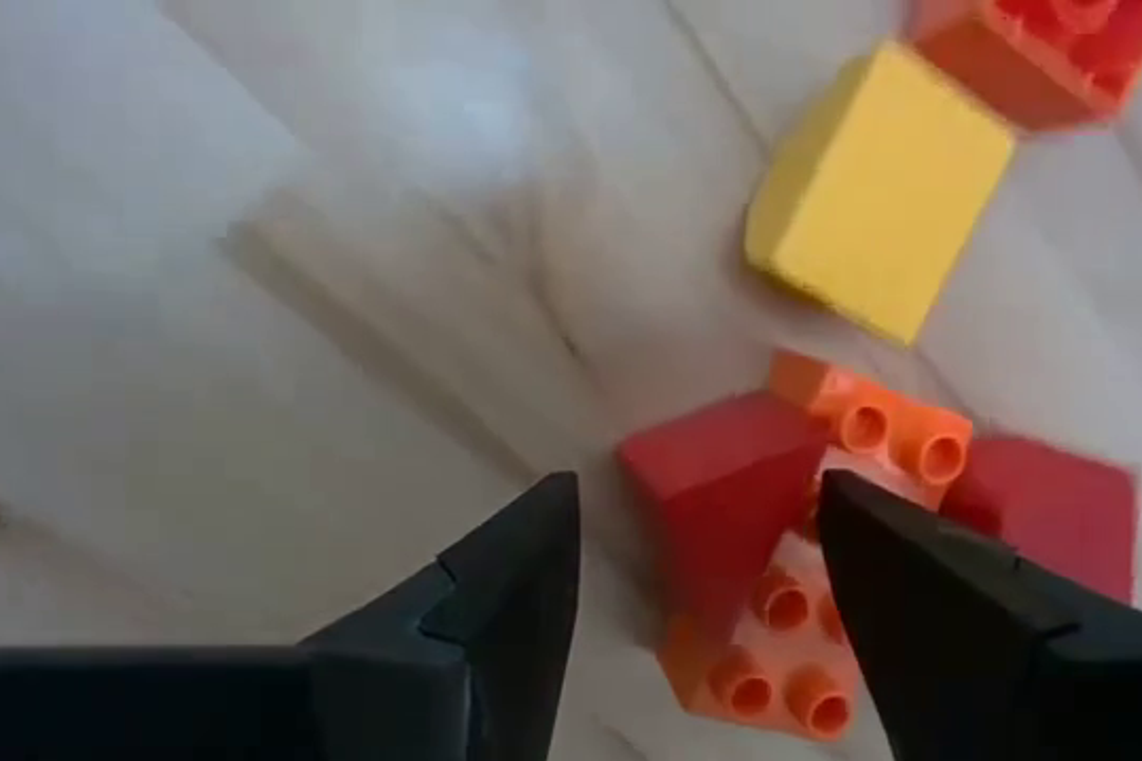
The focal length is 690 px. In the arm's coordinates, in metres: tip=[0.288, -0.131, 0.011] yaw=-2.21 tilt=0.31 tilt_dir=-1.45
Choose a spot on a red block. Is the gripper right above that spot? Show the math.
Red block: at (723, 499)
Spot straight below the gripper: (715, 502)
Offset right in the picture ≈ 0.000 m
Offset up in the picture ≈ 0.002 m
Picture right, in the arm's axes = (cos(yaw), sin(yaw)) = (cos(-2.21), sin(-2.21)) = (-0.597, -0.803)
Picture up, in the arm's axes = (-sin(yaw), cos(yaw)) = (0.803, -0.597)
Move = offset right × picture right + offset up × picture up = 0.000 × (-0.597, -0.803) + 0.002 × (0.803, -0.597) = (0.002, -0.001) m
Target = tip + move = (0.288, -0.131) + (0.002, -0.001) = (0.290, -0.132) m
Distance to move = √(0.002² + (-0.001)²) = 0.002 m
Lined up (within 0.02 m)? 0.002 < 0.02, so yes
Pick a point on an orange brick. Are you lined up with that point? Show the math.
Orange brick: at (804, 626)
Spot straight below the gripper: (715, 502)
Offset right in the picture ≈ 0.014 m
Offset up in the picture ≈ -0.021 m
Picture right, in the arm's axes = (cos(yaw), sin(yaw)) = (cos(-2.21), sin(-2.21)) = (-0.597, -0.803)
Picture up, in the arm's axes = (-sin(yaw), cos(yaw)) = (0.803, -0.597)
Move = offset right × picture right + offset up × picture up = 0.014 × (-0.597, -0.803) + (-0.021) × (0.803, -0.597) = (-0.025, 0.001) m
Target = tip + move = (0.288, -0.131) + (-0.025, 0.001) = (0.263, -0.130) m
Distance to move = √((-0.025)² + 0.001²) = 0.025 m
Lined up (within 0.02 m)? 0.025 ≥ 0.02, so no
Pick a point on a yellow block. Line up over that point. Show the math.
Yellow block: at (880, 191)
Spot straight below the gripper: (715, 502)
Offset right in the picture ≈ 0.026 m
Offset up in the picture ≈ 0.048 m
Picture right, in the arm's axes = (cos(yaw), sin(yaw)) = (cos(-2.21), sin(-2.21)) = (-0.597, -0.803)
Picture up, in the arm's axes = (-sin(yaw), cos(yaw)) = (0.803, -0.597)
Move = offset right × picture right + offset up × picture up = 0.026 × (-0.597, -0.803) + 0.048 × (0.803, -0.597) = (0.023, -0.050) m
Target = tip + move = (0.288, -0.131) + (0.023, -0.050) = (0.311, -0.181) m
Distance to move = √(0.023² + (-0.050)²) = 0.055 m
Lined up before the move (within 0.02 m)? 0.055 ≥ 0.02, so no
